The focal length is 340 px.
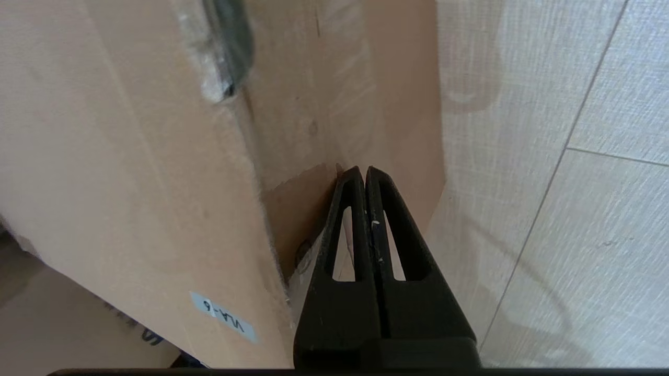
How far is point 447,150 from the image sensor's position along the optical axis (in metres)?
0.240

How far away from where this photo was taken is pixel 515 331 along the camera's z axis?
12.06 inches
